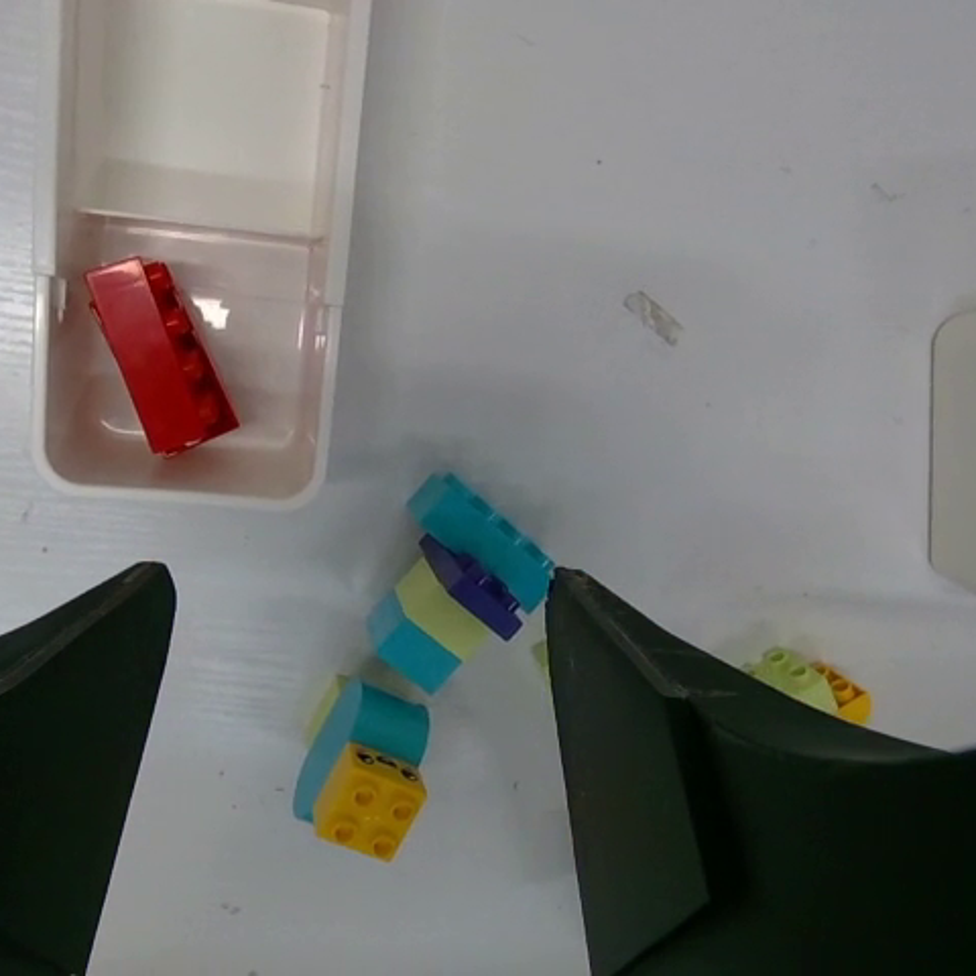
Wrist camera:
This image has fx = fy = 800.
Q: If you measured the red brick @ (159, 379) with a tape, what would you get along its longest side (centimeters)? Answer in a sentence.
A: The physical length of the red brick @ (159, 379) comes to roughly 6.5 cm.
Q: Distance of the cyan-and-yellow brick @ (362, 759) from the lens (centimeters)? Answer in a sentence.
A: The range from the camera to the cyan-and-yellow brick @ (362, 759) is 30.0 cm.
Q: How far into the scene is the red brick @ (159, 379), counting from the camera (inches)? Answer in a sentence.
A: In this image, the depth of the red brick @ (159, 379) is roughly 10.6 in.
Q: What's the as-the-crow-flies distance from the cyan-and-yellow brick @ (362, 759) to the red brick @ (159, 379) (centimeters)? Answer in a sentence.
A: The 3D distance between the cyan-and-yellow brick @ (362, 759) and the red brick @ (159, 379) comes to 15.7 cm.
